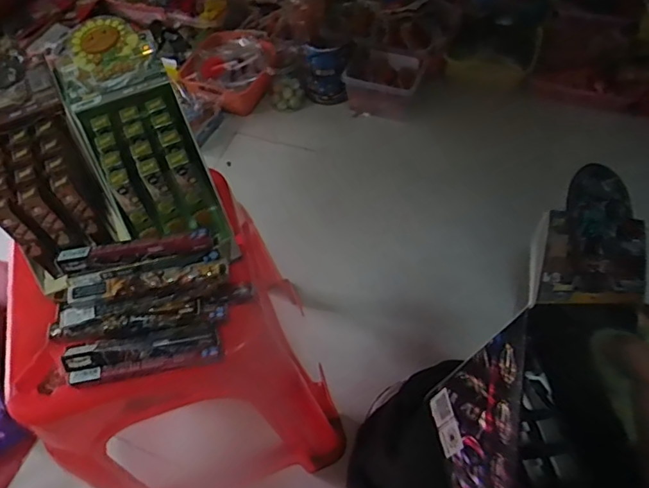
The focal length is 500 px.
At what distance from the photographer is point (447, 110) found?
60.24 inches

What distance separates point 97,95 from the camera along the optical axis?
0.516m

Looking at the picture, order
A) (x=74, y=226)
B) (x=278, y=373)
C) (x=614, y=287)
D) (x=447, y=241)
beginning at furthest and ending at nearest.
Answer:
(x=447, y=241) → (x=278, y=373) → (x=74, y=226) → (x=614, y=287)

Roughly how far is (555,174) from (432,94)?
1.388ft

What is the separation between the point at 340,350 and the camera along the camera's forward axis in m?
1.009

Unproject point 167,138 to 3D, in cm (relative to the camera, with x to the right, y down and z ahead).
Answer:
(-15.5, -10.4, 49.1)

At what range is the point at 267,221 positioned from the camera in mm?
1231

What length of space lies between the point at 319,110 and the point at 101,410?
107.9 cm

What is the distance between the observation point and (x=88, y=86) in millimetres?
514

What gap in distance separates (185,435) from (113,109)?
2.365ft

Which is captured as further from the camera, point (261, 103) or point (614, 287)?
point (261, 103)

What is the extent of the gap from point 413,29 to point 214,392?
1.170m

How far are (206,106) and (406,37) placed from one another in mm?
590

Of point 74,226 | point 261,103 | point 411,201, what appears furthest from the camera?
point 261,103

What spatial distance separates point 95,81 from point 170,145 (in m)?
0.114

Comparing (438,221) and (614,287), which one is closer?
(614,287)

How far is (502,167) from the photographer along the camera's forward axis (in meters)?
1.517

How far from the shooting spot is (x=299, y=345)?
991mm

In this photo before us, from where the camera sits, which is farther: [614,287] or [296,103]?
[296,103]

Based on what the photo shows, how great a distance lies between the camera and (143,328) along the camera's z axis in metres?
0.532

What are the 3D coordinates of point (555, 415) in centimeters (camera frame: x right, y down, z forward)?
(19.6, 14.6, 42.5)

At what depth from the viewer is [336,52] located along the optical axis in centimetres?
127.6

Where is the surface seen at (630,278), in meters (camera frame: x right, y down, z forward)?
(0.221, 0.025, 0.362)
